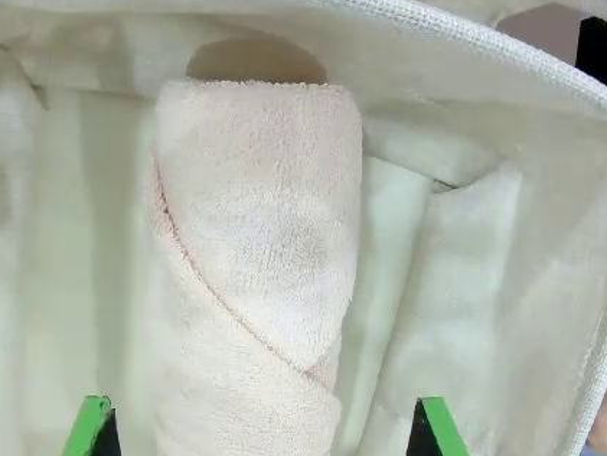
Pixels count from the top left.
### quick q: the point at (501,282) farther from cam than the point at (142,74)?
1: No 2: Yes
2: Yes

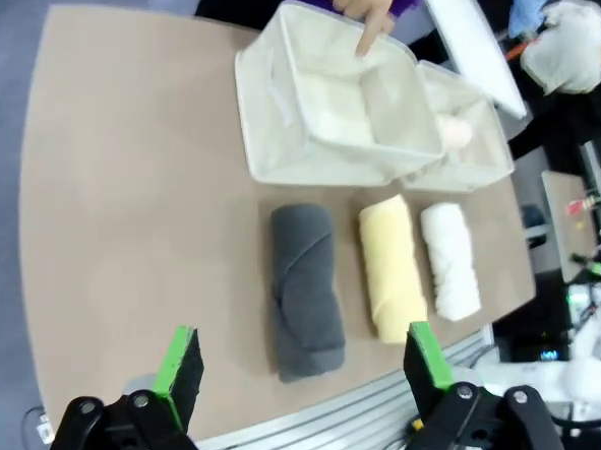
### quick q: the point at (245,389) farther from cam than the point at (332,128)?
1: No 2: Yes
1: No

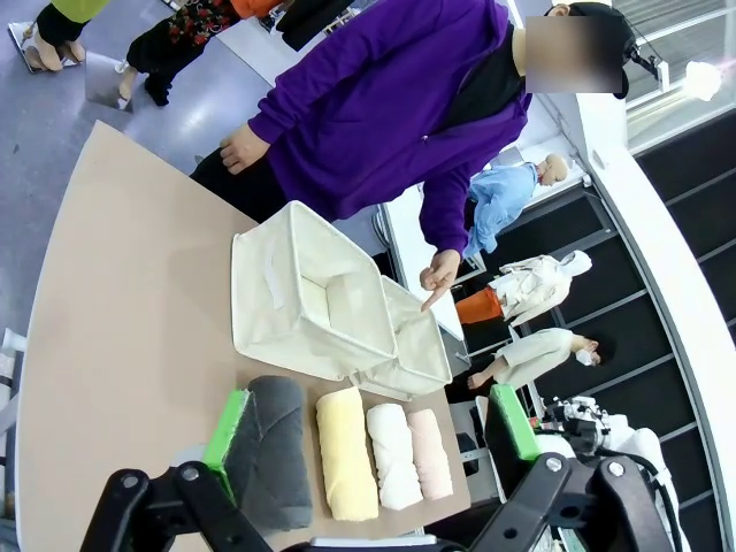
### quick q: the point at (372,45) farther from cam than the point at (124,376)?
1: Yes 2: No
1: Yes

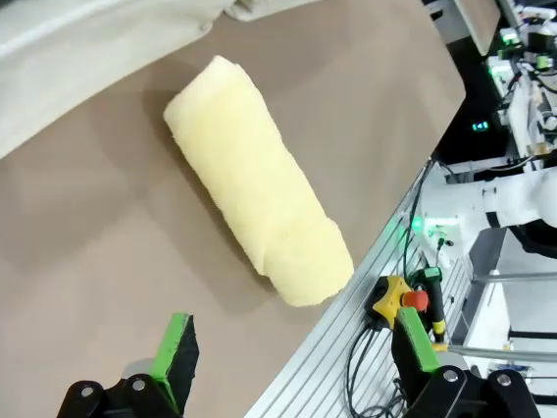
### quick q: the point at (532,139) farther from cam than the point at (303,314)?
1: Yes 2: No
1: Yes

